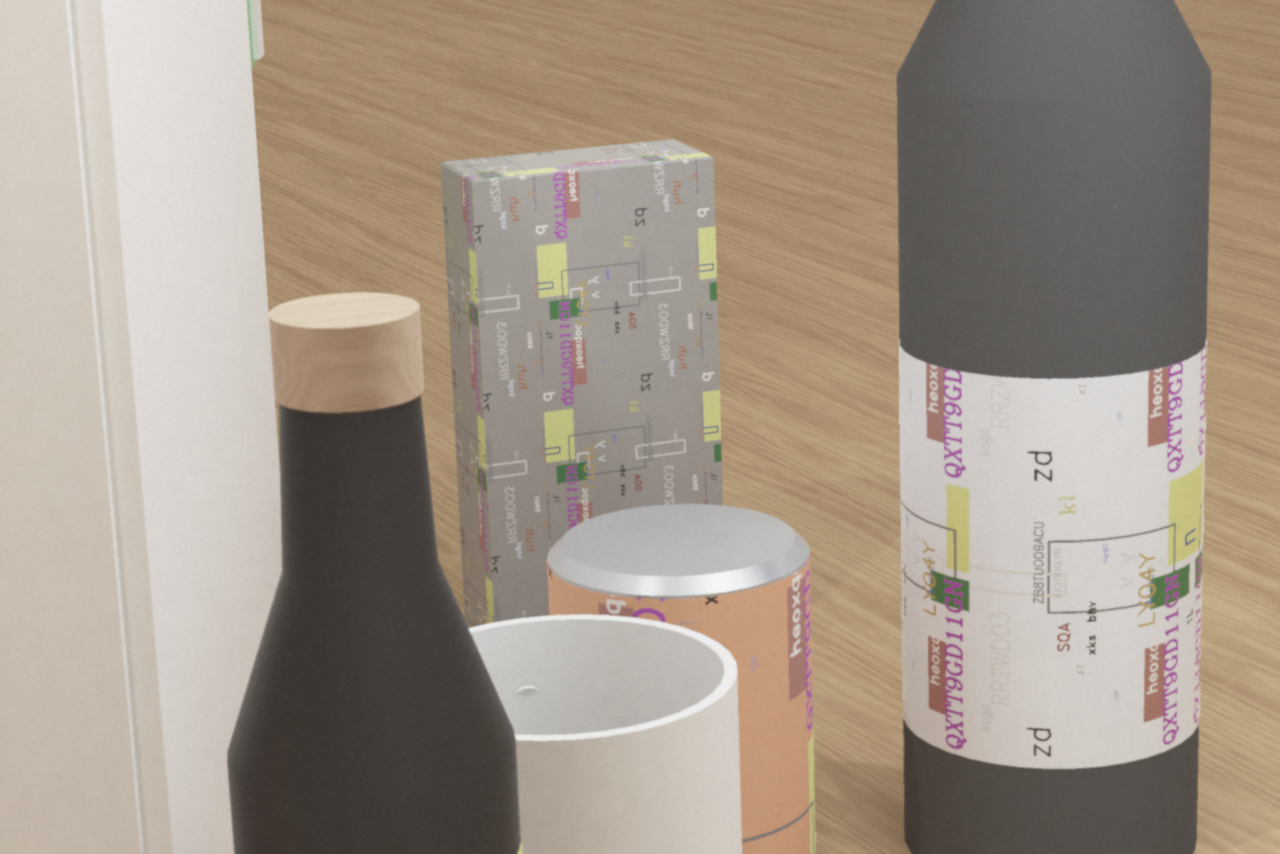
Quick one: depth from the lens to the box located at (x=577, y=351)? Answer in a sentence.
It's about 985 mm away.
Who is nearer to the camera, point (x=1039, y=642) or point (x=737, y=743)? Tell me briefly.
Point (x=737, y=743), by the look of it.
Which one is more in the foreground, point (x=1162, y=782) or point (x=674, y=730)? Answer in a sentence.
Point (x=674, y=730) is the nearer one.
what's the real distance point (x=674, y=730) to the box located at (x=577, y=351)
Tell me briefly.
314 mm or so.
